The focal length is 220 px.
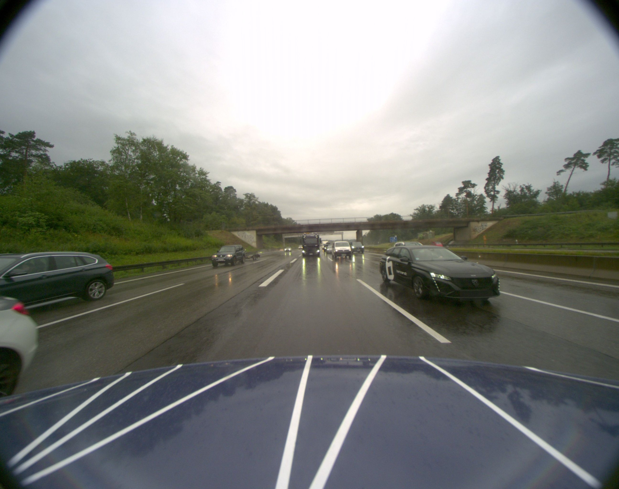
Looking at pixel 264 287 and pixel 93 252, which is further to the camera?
pixel 93 252

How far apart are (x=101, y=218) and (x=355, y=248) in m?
32.0

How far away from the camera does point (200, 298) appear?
24.0 ft

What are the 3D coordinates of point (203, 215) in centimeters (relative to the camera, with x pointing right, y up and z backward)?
(-3830, 1120, -7729)

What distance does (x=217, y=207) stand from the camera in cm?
7714

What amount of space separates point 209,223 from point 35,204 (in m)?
52.0

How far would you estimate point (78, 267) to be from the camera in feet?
25.3

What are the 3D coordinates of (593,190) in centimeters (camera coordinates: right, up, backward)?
(6507, 1295, -5005)

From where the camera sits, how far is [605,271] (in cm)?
764

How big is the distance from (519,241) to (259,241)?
50.7 metres

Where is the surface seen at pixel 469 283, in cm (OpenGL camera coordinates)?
(415, -96, -568)

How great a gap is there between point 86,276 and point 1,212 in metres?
13.4

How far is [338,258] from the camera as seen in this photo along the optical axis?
27.0 metres

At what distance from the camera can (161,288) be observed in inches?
372

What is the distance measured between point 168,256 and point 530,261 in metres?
25.8

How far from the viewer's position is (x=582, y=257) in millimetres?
8568

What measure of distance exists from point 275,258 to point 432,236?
67119 mm

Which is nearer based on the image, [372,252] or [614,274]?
[614,274]

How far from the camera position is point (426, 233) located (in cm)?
7602

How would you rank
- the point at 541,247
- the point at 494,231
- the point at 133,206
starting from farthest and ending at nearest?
the point at 494,231 > the point at 541,247 > the point at 133,206

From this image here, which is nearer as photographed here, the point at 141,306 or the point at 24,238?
the point at 141,306

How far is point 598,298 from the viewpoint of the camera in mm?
7874

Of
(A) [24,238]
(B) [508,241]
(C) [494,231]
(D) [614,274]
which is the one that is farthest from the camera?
(C) [494,231]
